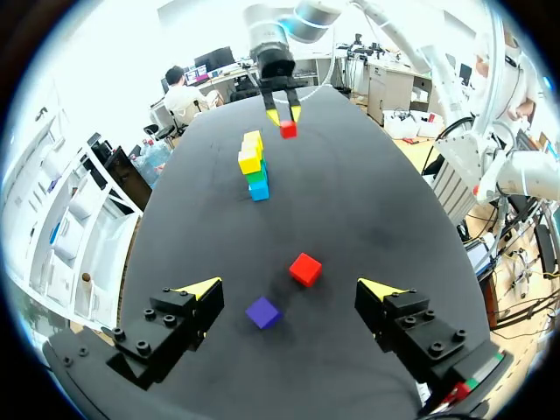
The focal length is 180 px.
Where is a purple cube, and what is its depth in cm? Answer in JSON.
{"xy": [263, 314], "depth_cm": 19.5}
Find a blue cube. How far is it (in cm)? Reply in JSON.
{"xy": [257, 188], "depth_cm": 32.0}
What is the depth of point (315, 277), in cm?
23.1
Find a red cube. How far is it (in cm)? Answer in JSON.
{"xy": [306, 269], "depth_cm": 22.5}
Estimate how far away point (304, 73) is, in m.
2.240
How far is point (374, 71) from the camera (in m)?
1.448
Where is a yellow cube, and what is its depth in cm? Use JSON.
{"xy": [248, 157], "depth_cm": 28.1}
